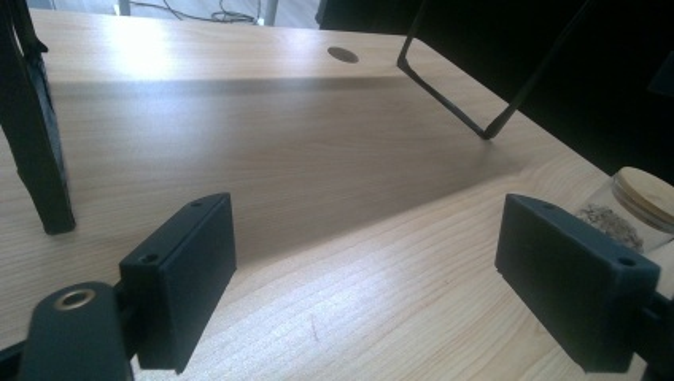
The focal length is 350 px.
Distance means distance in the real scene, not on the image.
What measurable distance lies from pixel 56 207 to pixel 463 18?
0.987m

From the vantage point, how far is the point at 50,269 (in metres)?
0.174

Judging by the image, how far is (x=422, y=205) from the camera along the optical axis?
1.001ft

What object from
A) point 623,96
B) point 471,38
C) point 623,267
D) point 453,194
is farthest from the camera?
point 471,38

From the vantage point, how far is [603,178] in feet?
1.512

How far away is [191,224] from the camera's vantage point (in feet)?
0.259

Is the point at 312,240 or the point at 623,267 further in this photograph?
the point at 312,240

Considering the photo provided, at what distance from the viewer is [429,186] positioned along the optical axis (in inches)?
12.94

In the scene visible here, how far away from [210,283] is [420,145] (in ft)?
1.084

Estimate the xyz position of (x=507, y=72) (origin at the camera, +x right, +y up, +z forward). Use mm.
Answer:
(408, 286, 823)

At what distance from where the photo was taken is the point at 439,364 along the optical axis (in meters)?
0.202

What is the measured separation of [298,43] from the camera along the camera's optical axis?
49.3 cm

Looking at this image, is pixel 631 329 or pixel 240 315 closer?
pixel 631 329

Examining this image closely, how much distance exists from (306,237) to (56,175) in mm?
141

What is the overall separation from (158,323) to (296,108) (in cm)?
31.4

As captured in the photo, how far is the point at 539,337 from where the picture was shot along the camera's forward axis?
241mm

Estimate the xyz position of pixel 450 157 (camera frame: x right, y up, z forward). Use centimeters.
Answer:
(12.5, 3.7, 38.0)
